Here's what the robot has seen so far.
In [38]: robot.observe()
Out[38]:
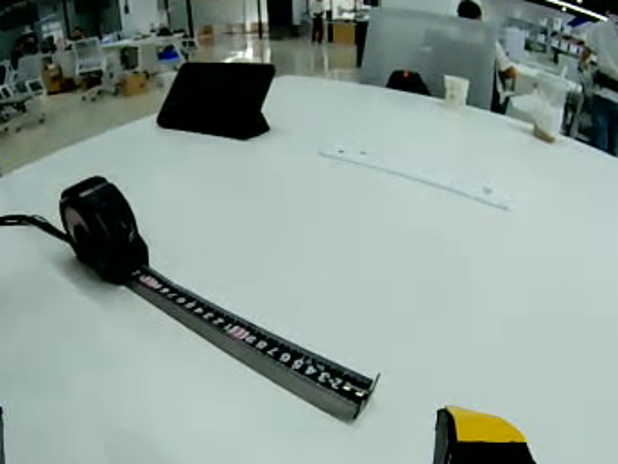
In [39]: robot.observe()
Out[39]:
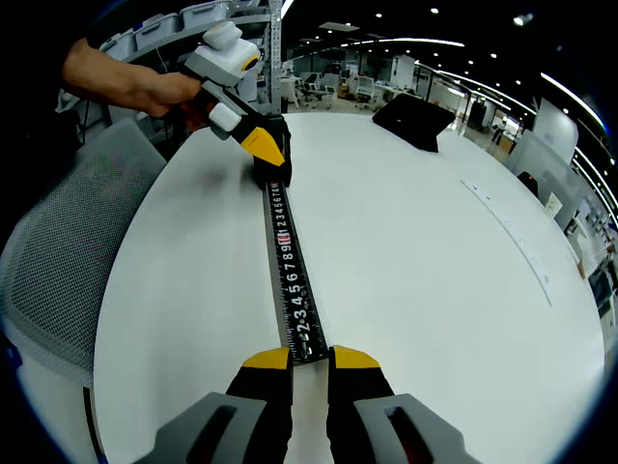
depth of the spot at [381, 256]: 18.7 cm
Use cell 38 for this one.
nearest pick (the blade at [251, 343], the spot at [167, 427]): the spot at [167, 427]
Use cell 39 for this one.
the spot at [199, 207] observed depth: 22.1 cm
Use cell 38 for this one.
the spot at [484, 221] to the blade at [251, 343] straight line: 32.4 cm
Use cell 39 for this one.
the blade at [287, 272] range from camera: 14.8 cm
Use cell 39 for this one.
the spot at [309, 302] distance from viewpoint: 13.1 cm
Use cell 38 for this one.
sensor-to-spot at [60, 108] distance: 334.7 cm
